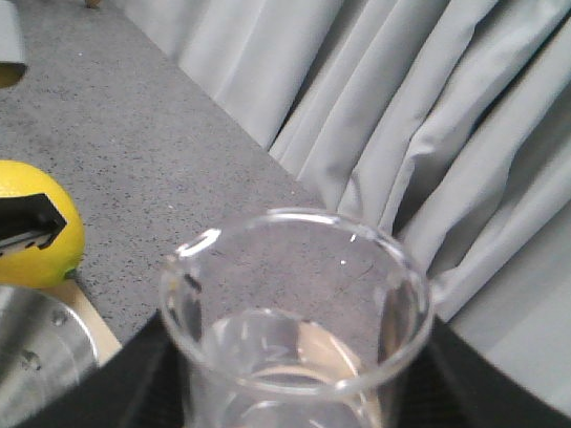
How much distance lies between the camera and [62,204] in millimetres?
298

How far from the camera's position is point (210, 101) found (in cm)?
67.4

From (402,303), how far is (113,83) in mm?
556

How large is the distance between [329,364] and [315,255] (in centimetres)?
3.1

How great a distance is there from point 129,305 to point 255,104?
34.8 cm

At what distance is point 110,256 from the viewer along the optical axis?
15.57 inches

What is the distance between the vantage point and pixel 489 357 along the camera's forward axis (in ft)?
1.828

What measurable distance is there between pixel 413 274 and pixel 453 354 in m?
0.021

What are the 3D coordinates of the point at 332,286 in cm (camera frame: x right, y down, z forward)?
(1.1, 1.7, 11.9)

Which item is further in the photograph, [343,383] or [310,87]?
[310,87]

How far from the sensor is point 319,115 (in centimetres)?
58.7

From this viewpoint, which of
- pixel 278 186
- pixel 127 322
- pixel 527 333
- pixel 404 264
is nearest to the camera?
pixel 404 264

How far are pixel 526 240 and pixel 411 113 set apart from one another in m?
0.162

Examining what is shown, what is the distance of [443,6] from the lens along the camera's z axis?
490 mm

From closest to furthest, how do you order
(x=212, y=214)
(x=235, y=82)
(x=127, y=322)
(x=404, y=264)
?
(x=404, y=264)
(x=127, y=322)
(x=212, y=214)
(x=235, y=82)

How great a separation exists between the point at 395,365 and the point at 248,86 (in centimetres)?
59.2

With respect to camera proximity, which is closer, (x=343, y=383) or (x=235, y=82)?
(x=343, y=383)

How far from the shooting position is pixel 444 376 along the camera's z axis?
0.081 metres

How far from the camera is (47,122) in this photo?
478 mm

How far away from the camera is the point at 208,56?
68.6 centimetres

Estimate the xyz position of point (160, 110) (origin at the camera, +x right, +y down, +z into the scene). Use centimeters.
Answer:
(-14.5, -12.0, 59.3)

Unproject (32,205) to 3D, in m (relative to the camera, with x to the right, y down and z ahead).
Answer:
(-0.108, -0.004, 0.223)

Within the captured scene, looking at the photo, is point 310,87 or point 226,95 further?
point 226,95
